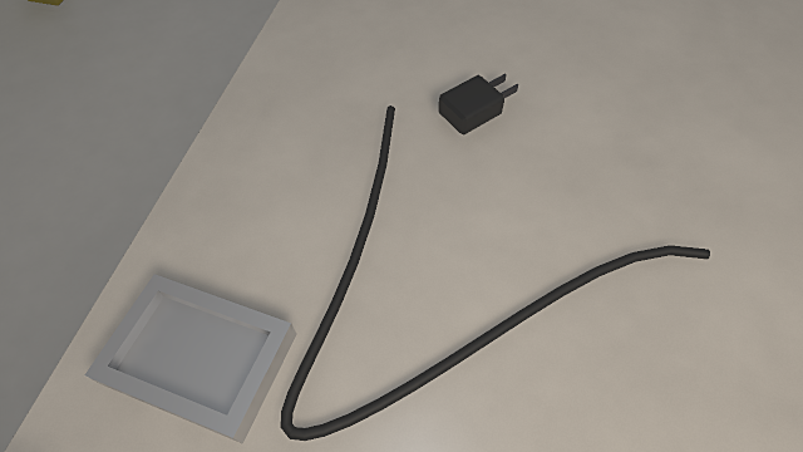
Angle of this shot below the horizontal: 58 deg
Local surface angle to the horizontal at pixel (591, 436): 0 deg
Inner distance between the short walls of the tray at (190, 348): 2.7 inches
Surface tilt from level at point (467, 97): 0 deg
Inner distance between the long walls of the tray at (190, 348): 1.7 inches
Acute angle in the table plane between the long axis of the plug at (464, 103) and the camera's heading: 56 deg
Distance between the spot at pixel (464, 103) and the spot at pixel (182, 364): 9.0 inches
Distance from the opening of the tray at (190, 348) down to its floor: 0.3 inches
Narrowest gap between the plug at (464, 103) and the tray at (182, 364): 6.7 inches
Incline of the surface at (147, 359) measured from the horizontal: 0 deg
